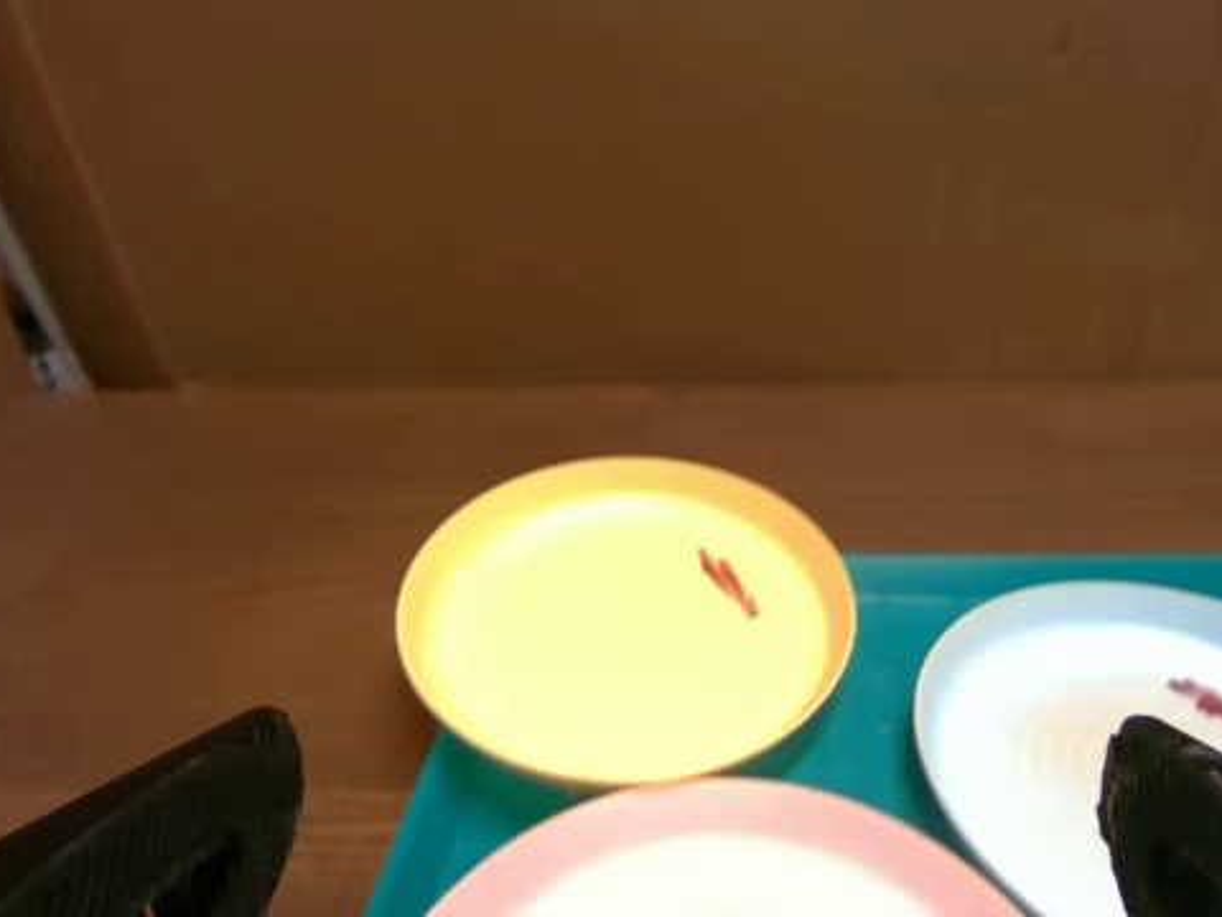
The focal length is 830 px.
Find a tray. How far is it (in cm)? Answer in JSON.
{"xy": [849, 752], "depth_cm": 30.9}
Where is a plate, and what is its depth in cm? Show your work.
Location: (630, 612)
Edge pixels: (398, 622), (854, 622)
Size in pixels = 854 − 398 = 456 px
Real size ≈ 18.0 cm
Distance from the camera = focal length × real size ÷ size in pixels = 830 × 18.0 ÷ 456 = 32.8 cm
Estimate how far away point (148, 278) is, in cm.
64.1
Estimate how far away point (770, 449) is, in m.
0.525
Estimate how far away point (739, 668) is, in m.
0.336
